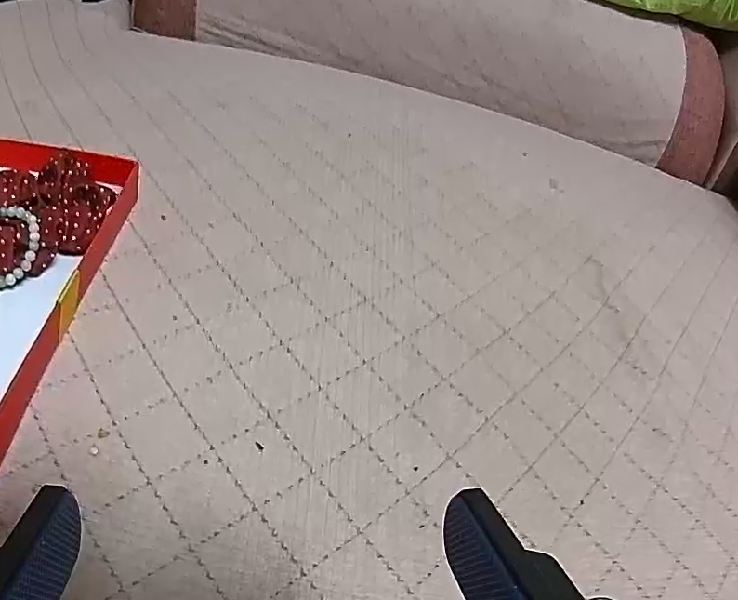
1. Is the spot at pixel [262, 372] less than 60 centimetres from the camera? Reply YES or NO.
YES
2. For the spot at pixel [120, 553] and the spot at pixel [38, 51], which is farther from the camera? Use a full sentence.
Between the spot at pixel [120, 553] and the spot at pixel [38, 51], the object deeper in the scene is the spot at pixel [38, 51].
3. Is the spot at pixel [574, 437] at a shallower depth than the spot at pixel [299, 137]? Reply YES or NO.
YES
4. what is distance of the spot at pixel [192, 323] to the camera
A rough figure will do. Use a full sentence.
The spot at pixel [192, 323] lies at roughly 30 centimetres from the camera.
